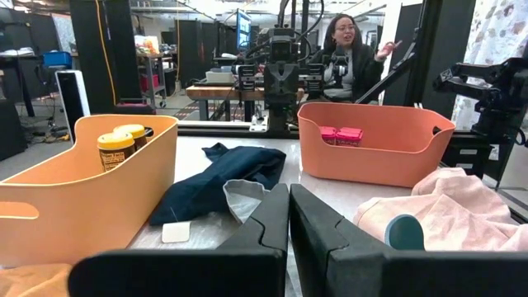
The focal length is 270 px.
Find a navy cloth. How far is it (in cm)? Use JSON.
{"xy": [193, 198], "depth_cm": 41.6}
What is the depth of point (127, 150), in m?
0.410
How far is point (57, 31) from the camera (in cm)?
403.8
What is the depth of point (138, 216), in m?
0.358
